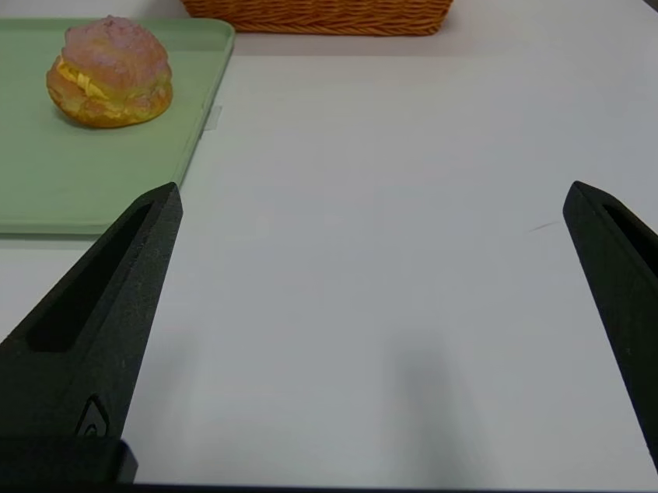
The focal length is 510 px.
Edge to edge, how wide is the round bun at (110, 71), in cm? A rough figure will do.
8 centimeters

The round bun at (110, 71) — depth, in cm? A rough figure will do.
31 centimeters

